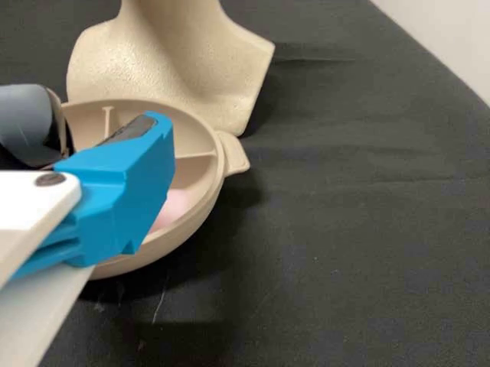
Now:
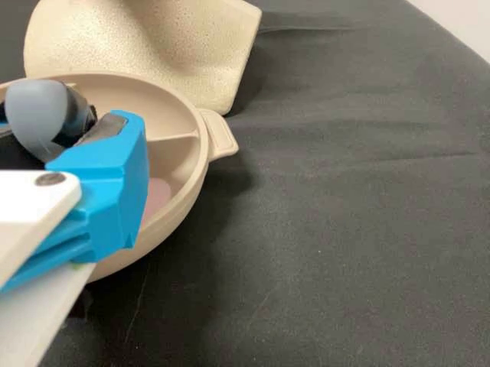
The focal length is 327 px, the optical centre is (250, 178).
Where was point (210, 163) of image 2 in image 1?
[225, 178]
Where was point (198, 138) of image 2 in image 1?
[216, 156]
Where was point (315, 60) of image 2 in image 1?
[321, 89]
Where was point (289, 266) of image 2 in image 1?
[288, 269]
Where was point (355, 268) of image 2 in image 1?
[345, 274]
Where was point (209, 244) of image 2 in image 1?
[221, 248]
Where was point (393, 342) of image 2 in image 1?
[373, 336]
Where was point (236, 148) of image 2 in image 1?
[248, 166]
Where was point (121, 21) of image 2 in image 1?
[153, 54]
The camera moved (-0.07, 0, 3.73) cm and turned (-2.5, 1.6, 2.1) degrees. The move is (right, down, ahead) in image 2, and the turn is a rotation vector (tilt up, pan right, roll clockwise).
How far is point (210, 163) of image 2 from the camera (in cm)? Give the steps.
In image 1: (225, 178)
Lens distortion: small
Without the rotation = (225, 178) rotated by (2.5, -1.6, -2.1) degrees = (216, 165)
Disparity in x = 216 - 210 = 6 px, too small to triangulate
Depth: about 25.7 cm
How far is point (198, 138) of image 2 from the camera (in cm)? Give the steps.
In image 1: (216, 156)
Lens distortion: small
Without the rotation = (216, 156) rotated by (2.5, -1.6, -2.1) degrees = (206, 143)
Disparity in x = 206 - 198 = 8 px, too small to triangulate
Depth: about 20.9 cm
